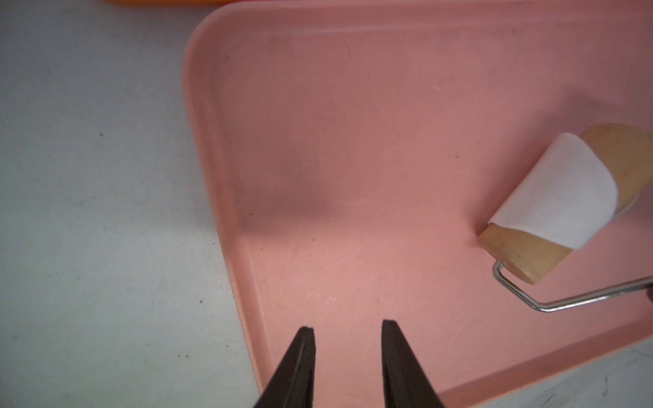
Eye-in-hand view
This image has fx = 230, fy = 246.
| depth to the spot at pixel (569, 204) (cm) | 13.2 |
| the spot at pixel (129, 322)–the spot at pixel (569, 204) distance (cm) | 26.2 |
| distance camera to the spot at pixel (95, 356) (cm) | 13.1 |
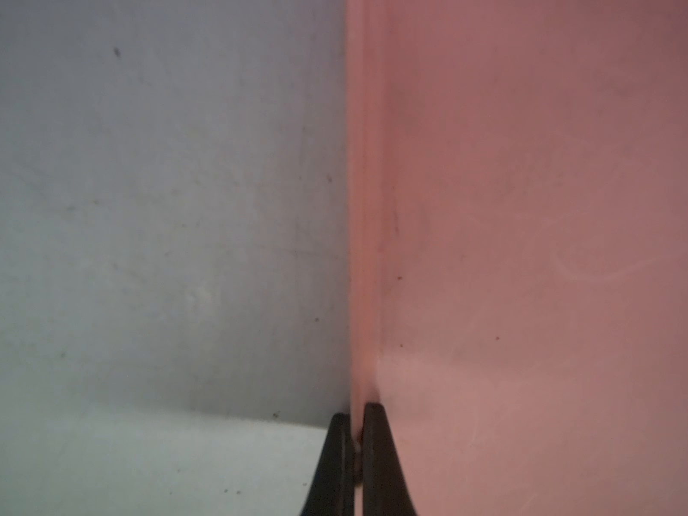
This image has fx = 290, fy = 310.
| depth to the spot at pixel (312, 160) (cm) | 6.6 |
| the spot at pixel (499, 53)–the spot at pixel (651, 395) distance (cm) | 13.1 |
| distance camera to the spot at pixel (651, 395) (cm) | 11.2 |
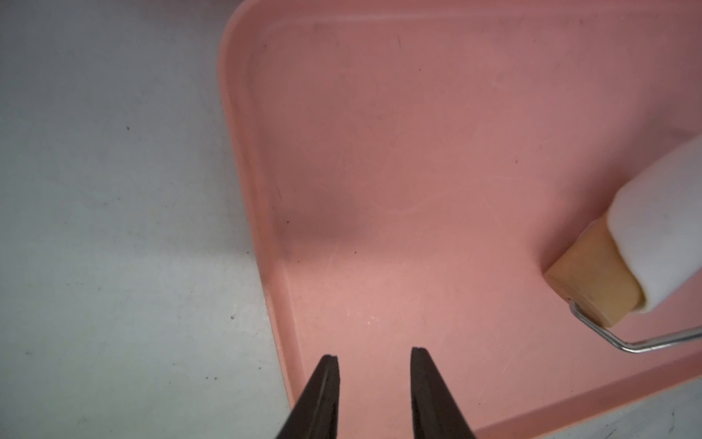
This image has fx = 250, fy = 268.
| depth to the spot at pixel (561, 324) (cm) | 17.9 |
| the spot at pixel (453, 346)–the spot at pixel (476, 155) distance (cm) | 11.5 |
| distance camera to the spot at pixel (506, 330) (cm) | 17.0 |
